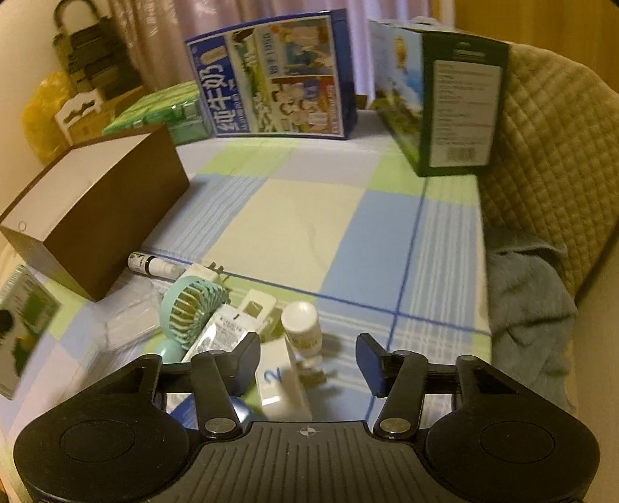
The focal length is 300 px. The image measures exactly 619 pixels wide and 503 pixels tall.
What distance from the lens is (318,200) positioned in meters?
0.384

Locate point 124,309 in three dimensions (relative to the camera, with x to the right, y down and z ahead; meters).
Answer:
(-0.220, 0.066, 0.302)

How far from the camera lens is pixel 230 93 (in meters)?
0.487

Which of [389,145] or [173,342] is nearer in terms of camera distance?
[173,342]

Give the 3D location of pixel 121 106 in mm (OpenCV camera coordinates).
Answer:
(-815, -646, 1005)

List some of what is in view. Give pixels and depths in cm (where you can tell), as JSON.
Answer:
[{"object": "mint fan", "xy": [192, 307], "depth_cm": 22.5}, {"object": "white bottle", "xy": [302, 327], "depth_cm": 21.0}, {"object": "grey towel", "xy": [528, 295], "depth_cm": 43.4}, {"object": "quilted cushion", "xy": [556, 151]}]

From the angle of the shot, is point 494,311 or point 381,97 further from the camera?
point 381,97

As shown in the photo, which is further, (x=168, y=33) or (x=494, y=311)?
(x=168, y=33)

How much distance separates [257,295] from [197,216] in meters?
0.201

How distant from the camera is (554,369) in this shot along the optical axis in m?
0.413

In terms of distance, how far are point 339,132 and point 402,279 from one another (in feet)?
1.012

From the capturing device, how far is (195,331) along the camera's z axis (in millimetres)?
226

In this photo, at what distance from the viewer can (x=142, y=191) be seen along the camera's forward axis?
1.191 feet

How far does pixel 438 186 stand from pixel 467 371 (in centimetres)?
35.2

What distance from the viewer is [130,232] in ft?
1.167

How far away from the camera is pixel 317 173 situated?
0.429 metres

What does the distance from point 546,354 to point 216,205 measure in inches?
25.41

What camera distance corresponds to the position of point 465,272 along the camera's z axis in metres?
0.277
